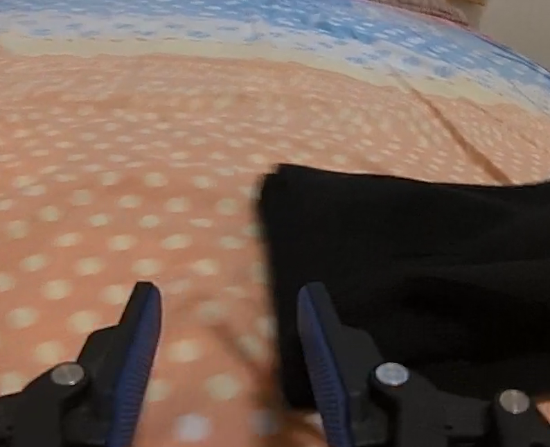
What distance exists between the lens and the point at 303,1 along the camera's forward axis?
0.998 meters

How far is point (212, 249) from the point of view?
186 millimetres

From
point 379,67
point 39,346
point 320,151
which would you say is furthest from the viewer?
point 379,67

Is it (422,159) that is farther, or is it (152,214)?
(422,159)

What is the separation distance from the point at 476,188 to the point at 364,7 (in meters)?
1.130

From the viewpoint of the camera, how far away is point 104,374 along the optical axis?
0.078 m

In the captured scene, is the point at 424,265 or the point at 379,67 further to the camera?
the point at 379,67

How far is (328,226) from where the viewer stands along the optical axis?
20.2 cm

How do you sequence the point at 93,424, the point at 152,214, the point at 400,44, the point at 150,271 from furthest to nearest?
the point at 400,44 > the point at 152,214 > the point at 150,271 > the point at 93,424

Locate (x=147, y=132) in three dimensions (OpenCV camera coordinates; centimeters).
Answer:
(-8.3, -5.9, 26.6)

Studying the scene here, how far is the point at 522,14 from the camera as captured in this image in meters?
1.929

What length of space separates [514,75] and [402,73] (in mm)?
431

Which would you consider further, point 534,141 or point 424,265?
point 534,141

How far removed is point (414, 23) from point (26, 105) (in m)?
1.122

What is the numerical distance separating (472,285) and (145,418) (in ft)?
0.413

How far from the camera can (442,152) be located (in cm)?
33.2

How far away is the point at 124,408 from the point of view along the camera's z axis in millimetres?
77

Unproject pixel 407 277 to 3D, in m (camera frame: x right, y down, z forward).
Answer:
(0.053, 0.022, 0.164)

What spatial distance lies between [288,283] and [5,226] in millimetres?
130

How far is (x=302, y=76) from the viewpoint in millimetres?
427

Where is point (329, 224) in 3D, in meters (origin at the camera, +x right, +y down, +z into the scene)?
(0.026, 0.001, 0.203)

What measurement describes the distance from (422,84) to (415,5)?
1296 mm

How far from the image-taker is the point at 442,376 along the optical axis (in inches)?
5.73
